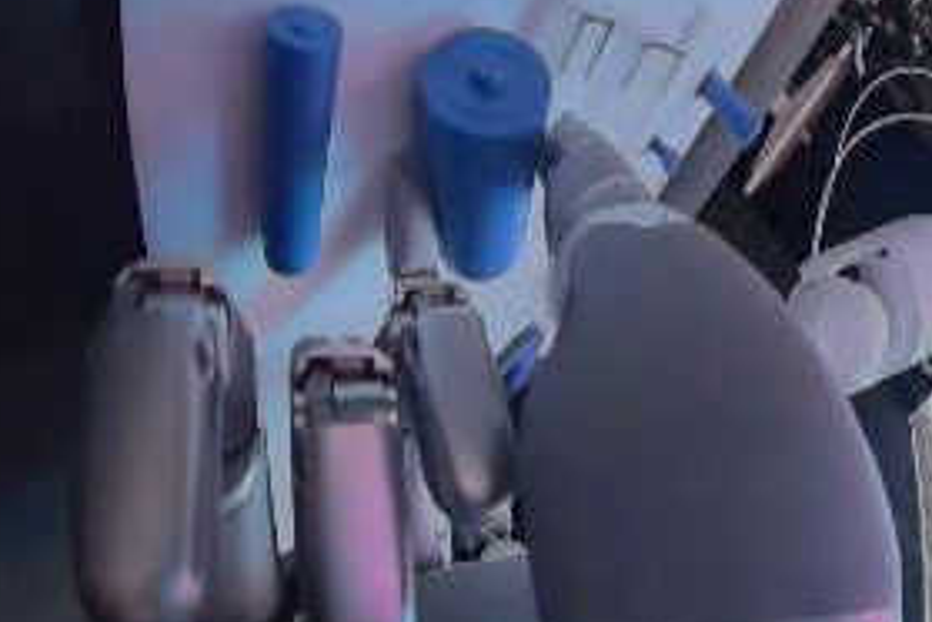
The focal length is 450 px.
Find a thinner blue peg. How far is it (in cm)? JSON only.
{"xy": [295, 132], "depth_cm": 7.6}
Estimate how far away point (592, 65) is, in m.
0.14
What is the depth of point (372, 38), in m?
0.09
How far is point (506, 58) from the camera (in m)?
0.11
